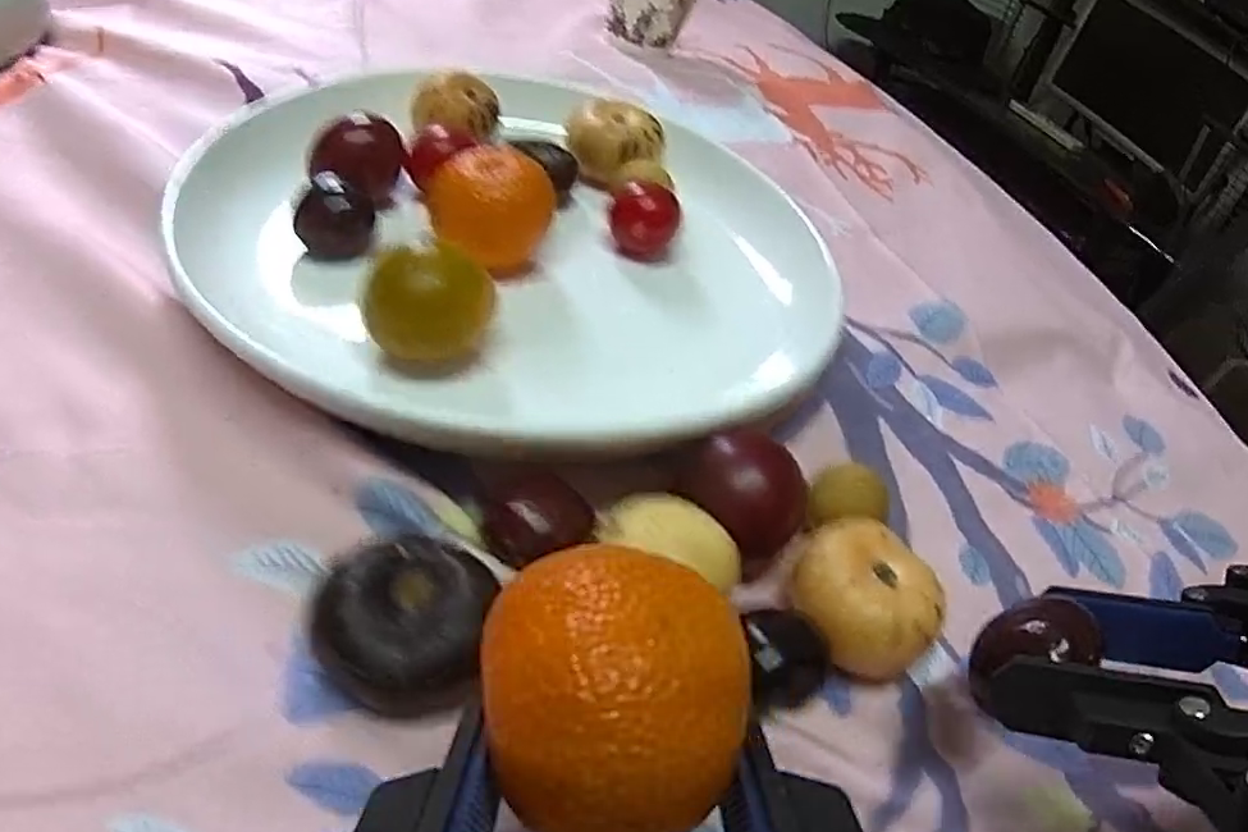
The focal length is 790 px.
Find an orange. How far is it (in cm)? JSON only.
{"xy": [616, 658], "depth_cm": 9.2}
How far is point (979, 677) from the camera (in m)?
0.170
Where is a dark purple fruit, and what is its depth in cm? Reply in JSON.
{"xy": [332, 218], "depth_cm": 25.2}
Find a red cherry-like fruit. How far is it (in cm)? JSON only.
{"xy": [644, 218], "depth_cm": 29.4}
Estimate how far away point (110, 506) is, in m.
0.187
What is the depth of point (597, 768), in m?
0.090
